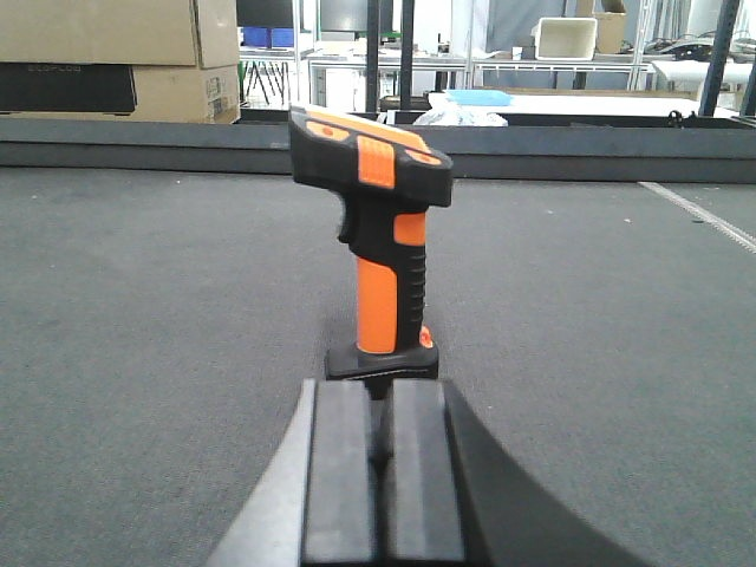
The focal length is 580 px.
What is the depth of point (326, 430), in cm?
10.0
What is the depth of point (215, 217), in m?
0.751
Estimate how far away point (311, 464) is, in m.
0.091
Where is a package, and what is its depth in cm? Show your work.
Pixel: (135, 93)
Edge pixels: (119, 120), (120, 66)
Span in pixels = sqrt((120 - 119)^2 + (120 - 66)^2) = 54 px
Physical span: about 8.7 cm
Depth = focal length * physical span / span in pixels = 580 * 8.7 / 54 = 93.4 cm
